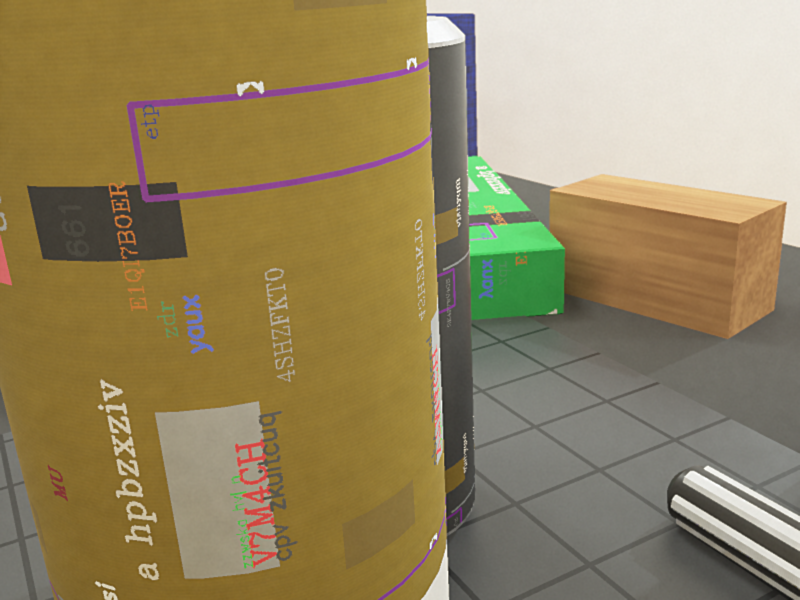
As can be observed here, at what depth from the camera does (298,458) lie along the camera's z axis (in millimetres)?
119

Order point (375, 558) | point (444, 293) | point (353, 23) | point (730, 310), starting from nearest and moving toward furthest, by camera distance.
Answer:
point (353, 23), point (375, 558), point (444, 293), point (730, 310)

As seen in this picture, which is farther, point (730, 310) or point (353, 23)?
point (730, 310)

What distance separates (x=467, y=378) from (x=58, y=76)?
0.139m

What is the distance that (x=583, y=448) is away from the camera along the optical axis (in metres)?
0.264

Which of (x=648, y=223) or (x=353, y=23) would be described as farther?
(x=648, y=223)

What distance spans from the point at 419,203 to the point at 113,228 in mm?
46

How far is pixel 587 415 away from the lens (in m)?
0.284

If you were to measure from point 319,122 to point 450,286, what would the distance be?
0.097m

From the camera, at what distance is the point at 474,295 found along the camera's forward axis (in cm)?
36.4

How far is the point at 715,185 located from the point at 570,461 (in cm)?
239.6

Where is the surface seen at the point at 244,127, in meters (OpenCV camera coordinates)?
(-0.019, -0.021, 0.101)

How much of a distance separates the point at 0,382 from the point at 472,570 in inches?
5.10

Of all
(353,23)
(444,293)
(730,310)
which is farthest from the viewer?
(730,310)

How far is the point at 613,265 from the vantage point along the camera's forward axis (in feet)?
1.213

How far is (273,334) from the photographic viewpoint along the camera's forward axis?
111 millimetres

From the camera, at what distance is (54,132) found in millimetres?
100

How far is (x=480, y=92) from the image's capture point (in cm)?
270.0

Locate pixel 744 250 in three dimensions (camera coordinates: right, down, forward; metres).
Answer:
(0.137, -0.020, 0.329)

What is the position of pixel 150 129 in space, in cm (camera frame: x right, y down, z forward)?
(-3.0, -2.0, 9.9)

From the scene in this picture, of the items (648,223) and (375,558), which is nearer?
(375,558)

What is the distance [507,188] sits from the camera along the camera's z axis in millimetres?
463

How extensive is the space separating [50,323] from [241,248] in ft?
0.095
